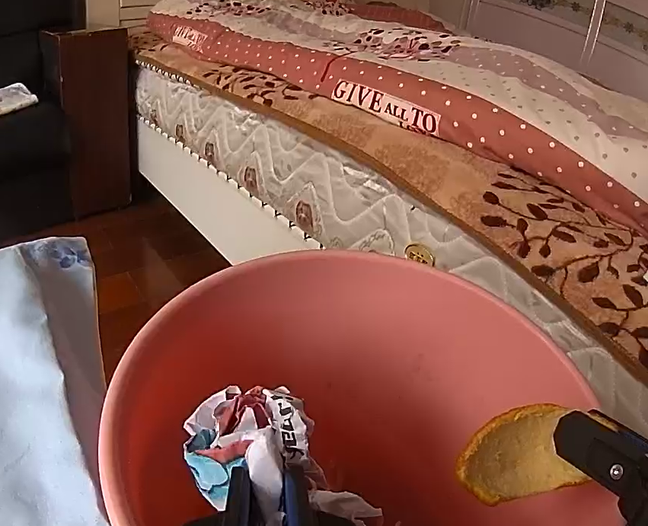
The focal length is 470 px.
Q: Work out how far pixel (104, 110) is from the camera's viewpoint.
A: That's 110.4 cm.
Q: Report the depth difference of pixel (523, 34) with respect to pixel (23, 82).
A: Close to 126.6 cm.
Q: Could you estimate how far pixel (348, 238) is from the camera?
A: Close to 65.7 cm.
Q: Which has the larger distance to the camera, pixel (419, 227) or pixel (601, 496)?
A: Farther: pixel (419, 227)
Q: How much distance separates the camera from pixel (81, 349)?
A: 21.5 cm, roughly.
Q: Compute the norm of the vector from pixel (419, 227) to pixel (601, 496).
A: Best guess: 41.8 cm.
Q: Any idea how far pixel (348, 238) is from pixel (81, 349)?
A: My estimate is 47.6 cm.
